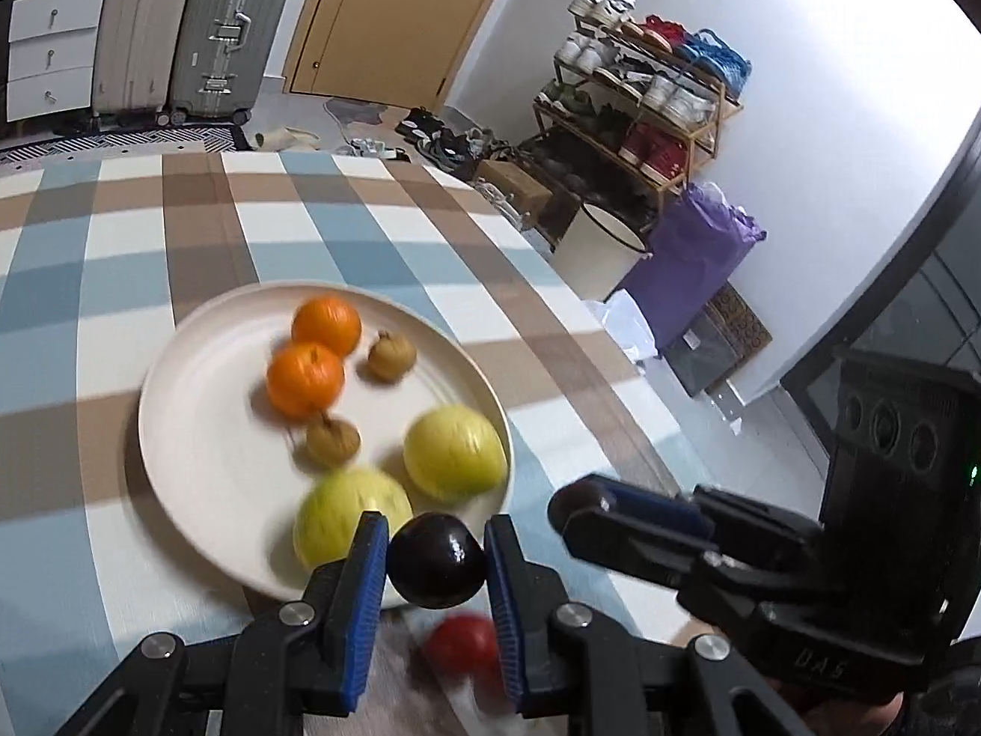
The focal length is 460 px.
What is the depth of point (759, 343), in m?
1.224
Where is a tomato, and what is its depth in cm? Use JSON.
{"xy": [462, 646], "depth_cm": 17.6}
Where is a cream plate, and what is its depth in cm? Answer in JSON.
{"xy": [230, 470], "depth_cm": 20.6}
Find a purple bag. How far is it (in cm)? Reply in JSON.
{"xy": [703, 237], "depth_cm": 109.9}
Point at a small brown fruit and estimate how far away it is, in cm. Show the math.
Location: (392, 356)
Endpoints: (379, 378), (404, 337)
Apparent span = √((404 - 379)² + (378 - 337)²) = 48 px
Physical span ≈ 2.8 cm
Distance from the camera = focal length · physical span / apparent span = 460 · 2.8 / 48 = 26.8 cm
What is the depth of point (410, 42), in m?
1.785
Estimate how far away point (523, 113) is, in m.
1.859
